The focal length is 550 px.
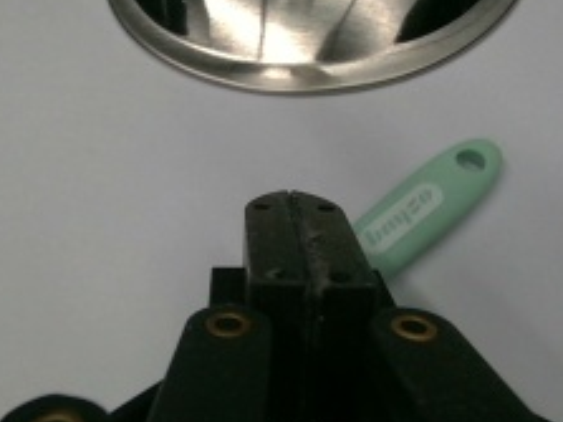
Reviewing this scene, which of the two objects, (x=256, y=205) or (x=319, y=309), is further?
(x=256, y=205)

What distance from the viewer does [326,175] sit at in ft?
0.47

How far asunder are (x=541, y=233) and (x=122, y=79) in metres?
0.12

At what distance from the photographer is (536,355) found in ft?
0.39

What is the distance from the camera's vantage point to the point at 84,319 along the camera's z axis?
0.13m

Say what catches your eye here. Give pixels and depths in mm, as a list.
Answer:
- green handle (425,205): 134 mm

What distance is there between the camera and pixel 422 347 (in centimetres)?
6.6

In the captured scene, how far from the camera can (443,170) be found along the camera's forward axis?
0.14 metres

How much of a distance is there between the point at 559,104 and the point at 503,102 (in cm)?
1.4

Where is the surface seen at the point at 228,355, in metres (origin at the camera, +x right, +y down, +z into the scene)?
(-0.006, 0.017, 0.064)

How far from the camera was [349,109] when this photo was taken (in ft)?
0.51

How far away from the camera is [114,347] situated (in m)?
0.12

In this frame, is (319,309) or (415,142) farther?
(415,142)

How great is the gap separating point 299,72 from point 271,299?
0.10 meters

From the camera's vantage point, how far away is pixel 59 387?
12.0cm

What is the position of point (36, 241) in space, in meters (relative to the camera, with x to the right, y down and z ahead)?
(-0.064, 0.008, 0.139)

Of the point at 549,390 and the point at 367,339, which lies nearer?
the point at 367,339

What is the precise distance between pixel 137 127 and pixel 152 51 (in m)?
0.03
